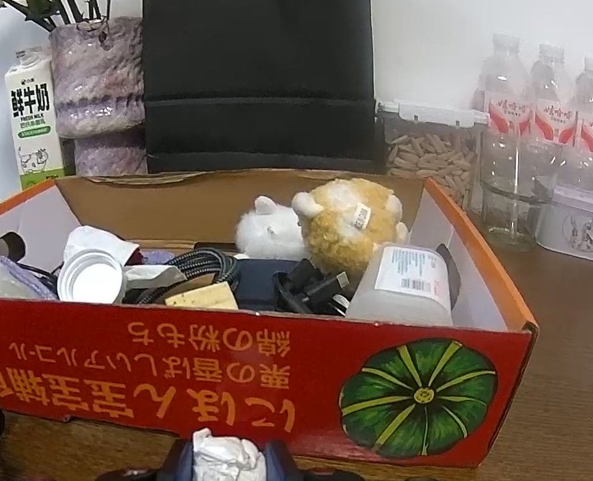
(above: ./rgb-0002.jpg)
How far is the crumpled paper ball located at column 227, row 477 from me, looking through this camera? 120 mm
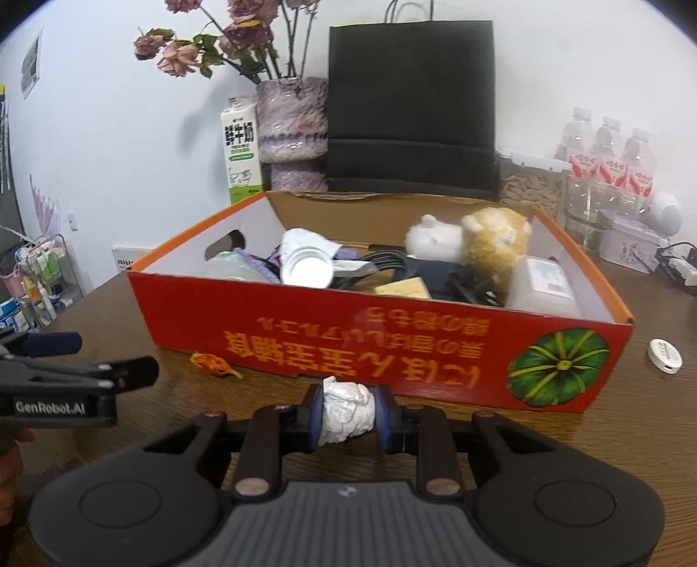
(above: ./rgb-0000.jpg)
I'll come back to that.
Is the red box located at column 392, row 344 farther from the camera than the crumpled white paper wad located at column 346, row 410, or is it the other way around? The red box
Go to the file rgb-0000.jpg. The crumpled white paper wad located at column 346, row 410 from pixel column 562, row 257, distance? 226 mm
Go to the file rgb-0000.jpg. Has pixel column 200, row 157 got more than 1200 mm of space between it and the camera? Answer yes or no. No
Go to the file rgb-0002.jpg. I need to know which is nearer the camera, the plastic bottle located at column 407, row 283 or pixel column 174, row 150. The plastic bottle located at column 407, row 283
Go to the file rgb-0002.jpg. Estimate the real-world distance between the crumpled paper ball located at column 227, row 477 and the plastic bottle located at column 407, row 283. 106 mm
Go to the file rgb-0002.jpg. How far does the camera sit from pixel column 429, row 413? 161 mm
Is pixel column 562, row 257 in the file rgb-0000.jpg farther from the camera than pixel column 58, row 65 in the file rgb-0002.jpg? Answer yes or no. No
